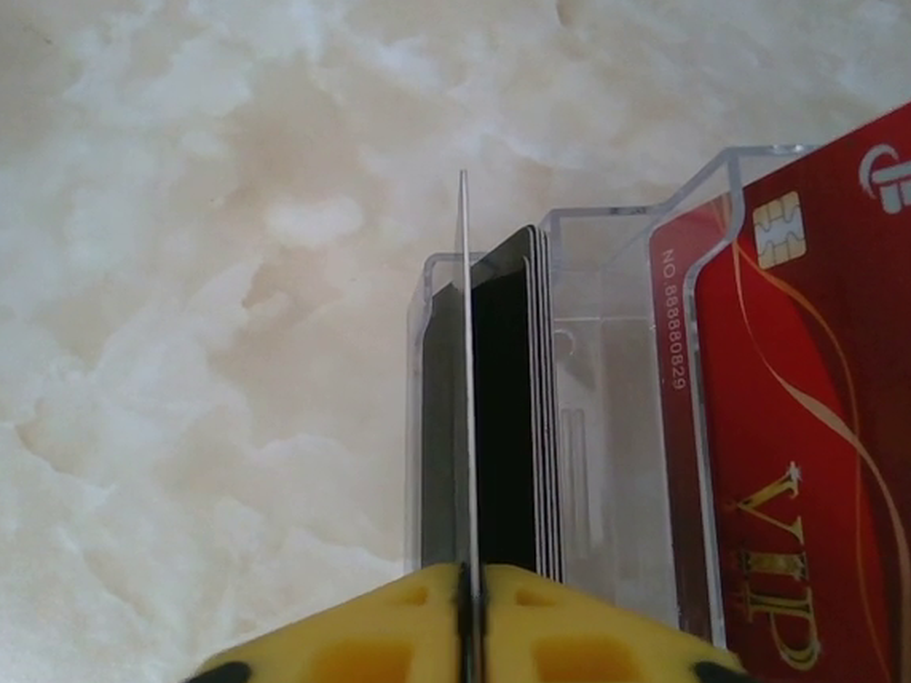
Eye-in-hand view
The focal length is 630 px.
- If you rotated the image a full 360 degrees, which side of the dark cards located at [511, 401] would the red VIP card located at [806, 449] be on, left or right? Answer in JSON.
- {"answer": "right"}
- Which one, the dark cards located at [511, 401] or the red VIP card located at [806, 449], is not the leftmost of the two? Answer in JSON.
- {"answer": "the red VIP card"}
